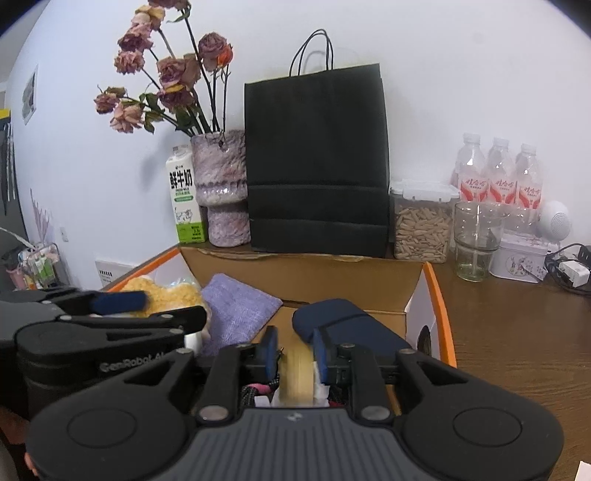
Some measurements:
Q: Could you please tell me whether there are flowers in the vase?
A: Yes, there are.
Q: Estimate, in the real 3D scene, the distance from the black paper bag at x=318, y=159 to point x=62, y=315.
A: 16.5 inches.
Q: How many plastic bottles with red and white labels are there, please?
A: Three bottles
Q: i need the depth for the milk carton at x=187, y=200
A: 23.1 inches.
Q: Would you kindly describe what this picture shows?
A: A black gripper is in front of an open box holding soft items on a brown table, with a black paper bag, a vase of flowers, a carton, clear containers and bottles behind it.
